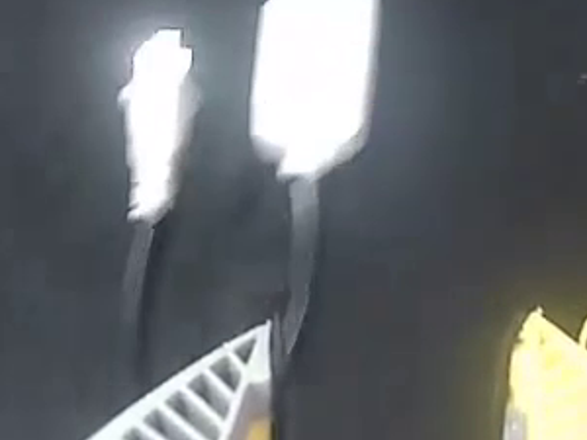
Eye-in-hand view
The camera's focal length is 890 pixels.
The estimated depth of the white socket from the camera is 28.8 cm.
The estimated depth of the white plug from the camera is 28.3 cm.
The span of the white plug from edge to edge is 2.1 cm.
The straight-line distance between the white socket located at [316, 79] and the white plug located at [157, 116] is 5.2 cm.
